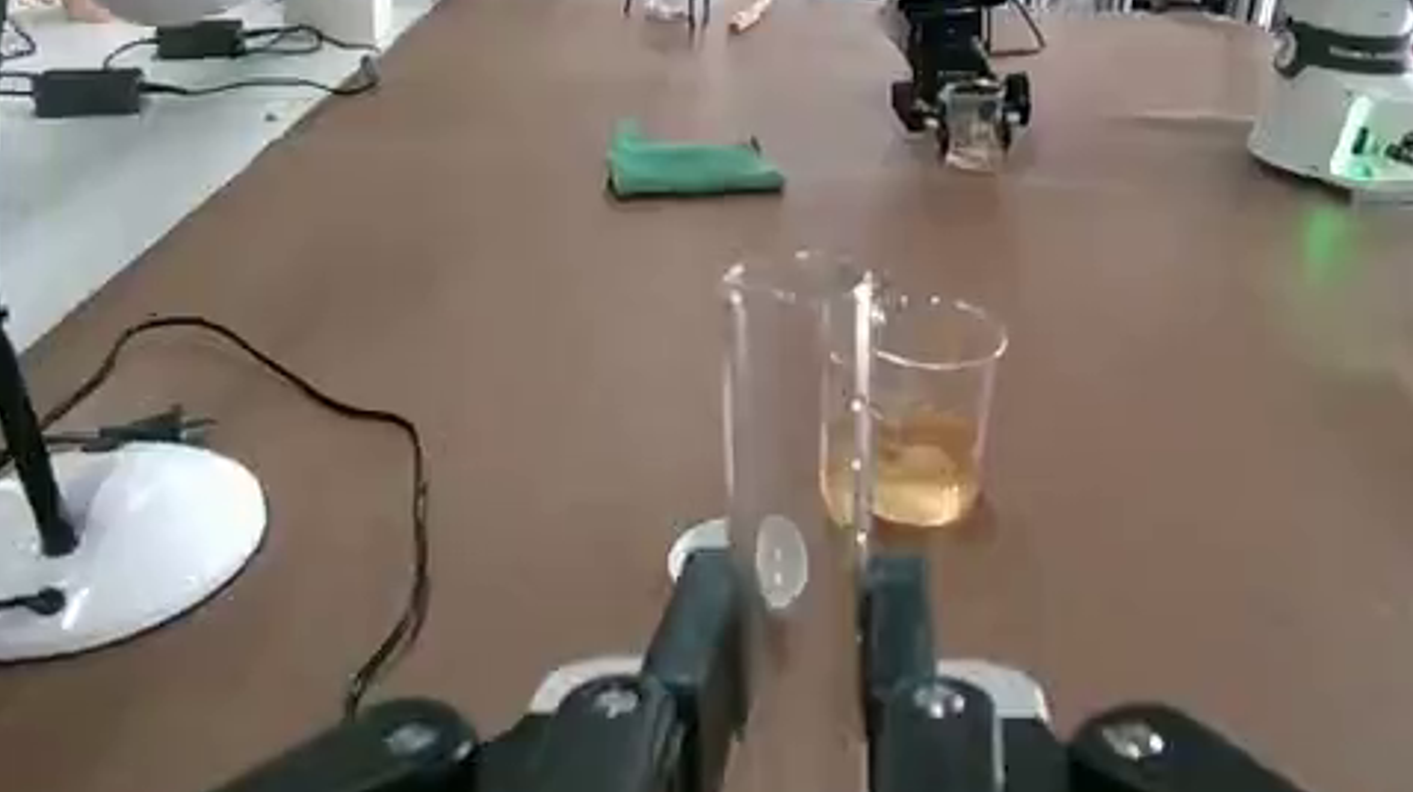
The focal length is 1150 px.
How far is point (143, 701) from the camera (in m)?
0.450
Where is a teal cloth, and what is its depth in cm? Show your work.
Position in the image: (645, 164)
Edge pixels: (610, 159), (764, 159)
Size in the image = 764 - 610 = 154 px
Actual size ≈ 13.4 cm
Depth = focal length * actual size / size in the image = 1150 * 13.4 / 154 = 100.1 cm
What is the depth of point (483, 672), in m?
0.478
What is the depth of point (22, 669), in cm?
46.0
